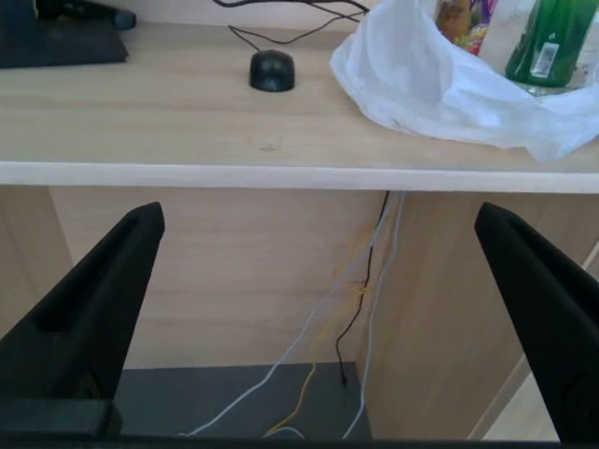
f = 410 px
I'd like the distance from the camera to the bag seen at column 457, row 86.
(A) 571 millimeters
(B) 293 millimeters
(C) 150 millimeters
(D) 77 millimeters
B
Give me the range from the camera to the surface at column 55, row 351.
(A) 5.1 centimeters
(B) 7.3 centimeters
B
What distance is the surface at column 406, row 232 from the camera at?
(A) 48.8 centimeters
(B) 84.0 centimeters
B
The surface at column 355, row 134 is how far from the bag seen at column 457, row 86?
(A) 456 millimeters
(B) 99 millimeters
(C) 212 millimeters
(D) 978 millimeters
B
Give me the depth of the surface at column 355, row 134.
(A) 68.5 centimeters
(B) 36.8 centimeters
B
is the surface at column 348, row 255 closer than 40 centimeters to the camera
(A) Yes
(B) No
B
